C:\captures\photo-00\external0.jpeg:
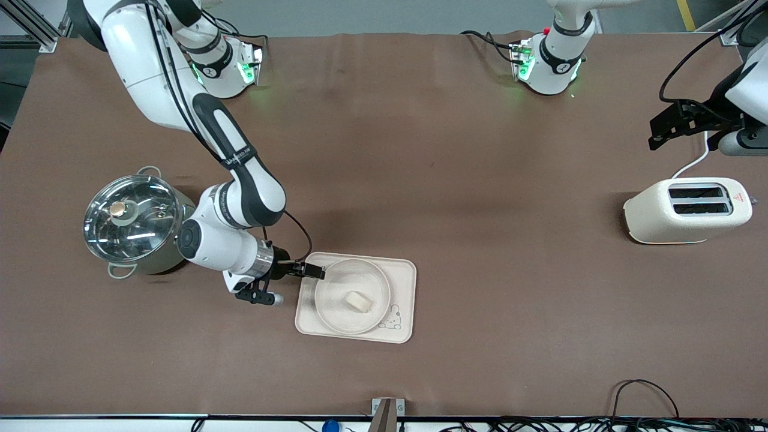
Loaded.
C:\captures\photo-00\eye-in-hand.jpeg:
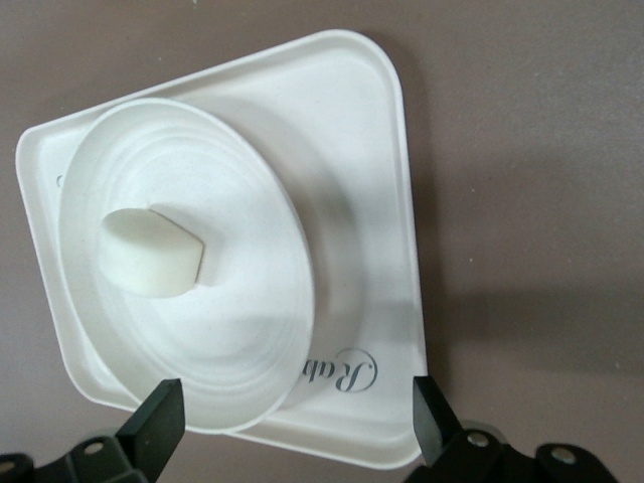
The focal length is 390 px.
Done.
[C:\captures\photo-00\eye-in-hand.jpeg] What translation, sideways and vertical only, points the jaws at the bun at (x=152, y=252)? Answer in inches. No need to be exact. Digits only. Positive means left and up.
[3, 2]
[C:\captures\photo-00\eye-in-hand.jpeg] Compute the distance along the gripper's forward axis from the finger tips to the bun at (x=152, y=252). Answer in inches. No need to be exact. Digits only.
2
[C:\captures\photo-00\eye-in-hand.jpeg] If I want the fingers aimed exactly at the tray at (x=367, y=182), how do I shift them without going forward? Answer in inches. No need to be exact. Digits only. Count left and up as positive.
[-1, 3]
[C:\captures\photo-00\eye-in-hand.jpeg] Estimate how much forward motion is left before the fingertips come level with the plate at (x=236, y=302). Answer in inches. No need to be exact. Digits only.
3
